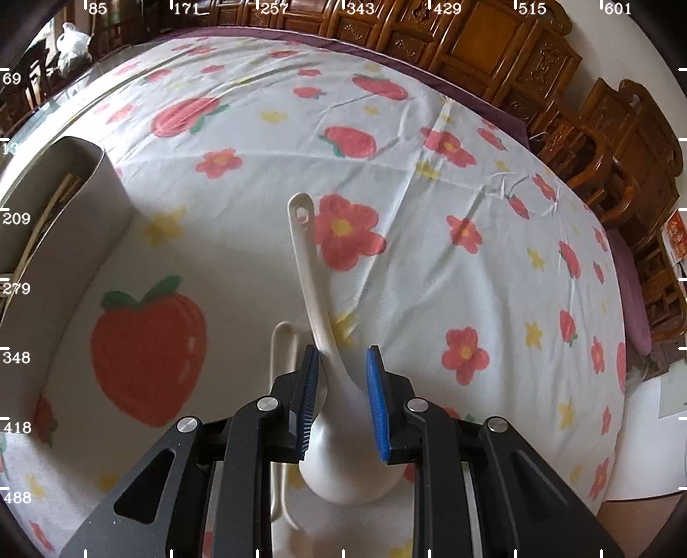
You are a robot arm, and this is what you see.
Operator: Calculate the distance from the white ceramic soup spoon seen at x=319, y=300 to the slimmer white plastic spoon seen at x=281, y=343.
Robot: Between the white ceramic soup spoon seen at x=319, y=300 and the slimmer white plastic spoon seen at x=281, y=343, the distance is 1.2 inches.
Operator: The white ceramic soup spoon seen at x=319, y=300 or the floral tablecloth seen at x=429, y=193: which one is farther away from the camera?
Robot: Between the white ceramic soup spoon seen at x=319, y=300 and the floral tablecloth seen at x=429, y=193, the greater distance from the camera belongs to the floral tablecloth.
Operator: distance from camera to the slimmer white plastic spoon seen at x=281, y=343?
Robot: The slimmer white plastic spoon seen at x=281, y=343 lies at roughly 5.0 inches from the camera.
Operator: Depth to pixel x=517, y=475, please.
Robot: Pixel x=517, y=475 has a depth from the camera of 1.7 inches.
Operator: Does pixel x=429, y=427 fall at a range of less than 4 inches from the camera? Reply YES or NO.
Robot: YES
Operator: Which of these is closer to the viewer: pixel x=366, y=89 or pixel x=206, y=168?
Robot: Of pixel x=366, y=89 and pixel x=206, y=168, the shallower in depth is pixel x=206, y=168.
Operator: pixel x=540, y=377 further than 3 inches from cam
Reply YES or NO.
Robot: YES
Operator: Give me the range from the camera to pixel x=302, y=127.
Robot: Pixel x=302, y=127 sits 7.9 inches from the camera.
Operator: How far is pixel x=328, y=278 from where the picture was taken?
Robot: Pixel x=328, y=278 sits 5.8 inches from the camera.
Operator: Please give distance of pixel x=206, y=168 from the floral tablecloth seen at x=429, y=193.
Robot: Measured point to point, pixel x=206, y=168 and the floral tablecloth seen at x=429, y=193 are 6.9 inches apart.
